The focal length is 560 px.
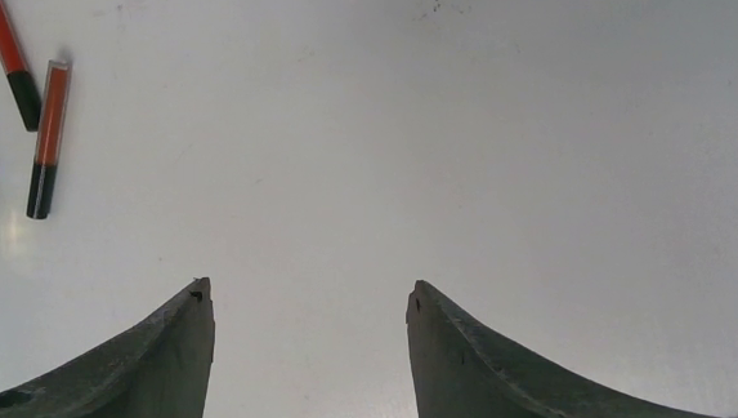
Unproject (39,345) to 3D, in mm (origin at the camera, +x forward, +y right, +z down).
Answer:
(376, -238, 98)

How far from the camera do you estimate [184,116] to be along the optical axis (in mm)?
303

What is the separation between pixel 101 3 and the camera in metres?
0.317

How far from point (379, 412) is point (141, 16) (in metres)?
0.252

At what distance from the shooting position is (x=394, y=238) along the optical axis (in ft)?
0.870

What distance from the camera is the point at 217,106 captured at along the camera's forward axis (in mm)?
295

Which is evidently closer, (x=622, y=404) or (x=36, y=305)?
(x=622, y=404)

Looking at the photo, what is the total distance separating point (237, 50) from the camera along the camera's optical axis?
285mm

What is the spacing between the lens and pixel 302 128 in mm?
277

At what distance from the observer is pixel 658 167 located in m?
0.222

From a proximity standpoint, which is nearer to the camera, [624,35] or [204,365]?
[204,365]

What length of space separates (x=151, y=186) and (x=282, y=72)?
109 millimetres

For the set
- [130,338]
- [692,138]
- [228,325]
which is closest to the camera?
[130,338]

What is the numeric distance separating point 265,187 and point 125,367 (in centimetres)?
20.8

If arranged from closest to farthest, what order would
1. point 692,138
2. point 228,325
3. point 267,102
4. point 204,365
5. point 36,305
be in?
1. point 204,365
2. point 692,138
3. point 267,102
4. point 228,325
5. point 36,305

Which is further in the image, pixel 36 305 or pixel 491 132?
pixel 36 305

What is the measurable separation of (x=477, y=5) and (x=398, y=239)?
0.107m

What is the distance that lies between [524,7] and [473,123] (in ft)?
0.163

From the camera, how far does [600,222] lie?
23.2cm

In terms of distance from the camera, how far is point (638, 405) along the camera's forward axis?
0.076 meters

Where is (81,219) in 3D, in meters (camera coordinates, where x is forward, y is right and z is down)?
(0.344, -0.187, 0.007)

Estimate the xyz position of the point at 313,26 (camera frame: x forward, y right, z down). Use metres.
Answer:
(0.268, -0.027, -0.087)

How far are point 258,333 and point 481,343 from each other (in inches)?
8.69
